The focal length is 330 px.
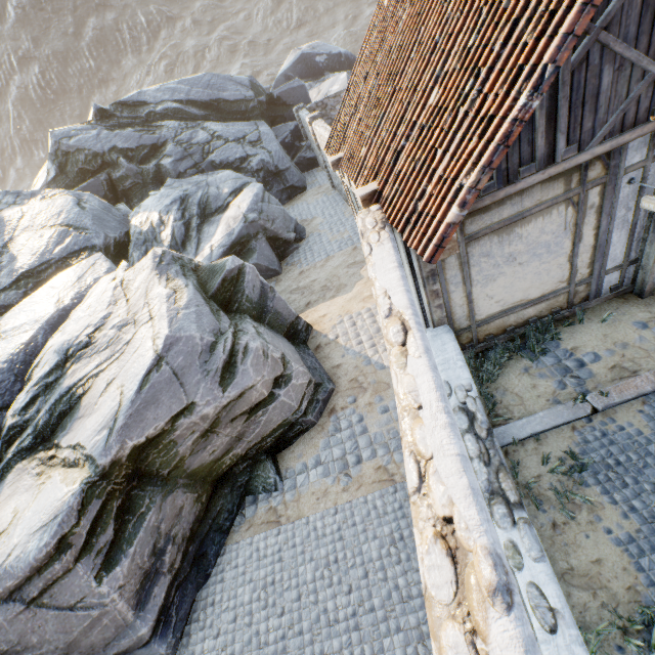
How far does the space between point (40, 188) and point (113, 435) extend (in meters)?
20.7

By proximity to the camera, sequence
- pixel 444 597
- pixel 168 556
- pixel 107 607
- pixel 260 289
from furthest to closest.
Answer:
pixel 260 289, pixel 168 556, pixel 107 607, pixel 444 597

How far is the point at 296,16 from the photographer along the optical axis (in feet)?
178

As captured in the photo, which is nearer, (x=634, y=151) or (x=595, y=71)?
(x=595, y=71)

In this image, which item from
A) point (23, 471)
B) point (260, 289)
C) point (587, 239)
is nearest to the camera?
point (587, 239)

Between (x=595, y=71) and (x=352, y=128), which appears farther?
(x=352, y=128)

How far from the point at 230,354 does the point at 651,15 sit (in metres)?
6.32

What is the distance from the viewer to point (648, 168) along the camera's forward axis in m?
4.58

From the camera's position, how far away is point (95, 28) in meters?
64.5

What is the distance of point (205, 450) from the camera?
524 centimetres

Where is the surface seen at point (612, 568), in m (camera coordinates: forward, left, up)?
(3.62, -3.15, -2.66)

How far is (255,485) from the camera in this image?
5953 mm

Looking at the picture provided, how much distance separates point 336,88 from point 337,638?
26.9 m

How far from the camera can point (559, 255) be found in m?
5.28

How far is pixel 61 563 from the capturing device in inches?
157

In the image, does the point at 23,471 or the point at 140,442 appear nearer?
the point at 140,442

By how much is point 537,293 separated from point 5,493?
9512 mm

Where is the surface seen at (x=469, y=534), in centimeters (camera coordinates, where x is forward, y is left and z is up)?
(182, -79, -115)

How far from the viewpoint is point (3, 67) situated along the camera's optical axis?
62.5 meters

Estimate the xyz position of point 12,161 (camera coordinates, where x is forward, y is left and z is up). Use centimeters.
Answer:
(6050, 5814, 3072)

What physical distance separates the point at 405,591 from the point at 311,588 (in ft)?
4.29

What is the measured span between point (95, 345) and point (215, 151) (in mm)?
14220

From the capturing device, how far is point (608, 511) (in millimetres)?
3963
